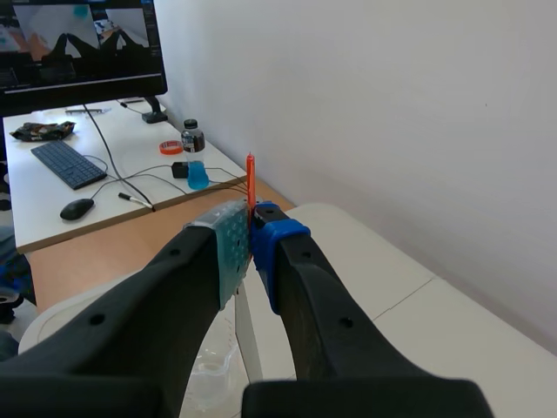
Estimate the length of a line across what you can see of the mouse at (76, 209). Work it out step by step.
True span ~ 9.8 cm
Edge pixels: (61, 217), (93, 201)
Span in pixels = sqrt((93 - 61)**2 + (217 - 201)**2) = 36 px
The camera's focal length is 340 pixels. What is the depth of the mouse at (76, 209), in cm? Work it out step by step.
Distance from the camera = focal length * true span / span in pixels = 340 * 9.8 / 36 = 92.6 cm
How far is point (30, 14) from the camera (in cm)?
106.9
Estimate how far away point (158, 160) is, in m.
1.277
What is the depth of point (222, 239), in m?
0.107
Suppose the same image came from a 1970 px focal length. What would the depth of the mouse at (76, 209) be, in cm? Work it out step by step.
Distance from the camera = focal length * true span / span in pixels = 1970 * 9.8 / 36 = 536.3 cm
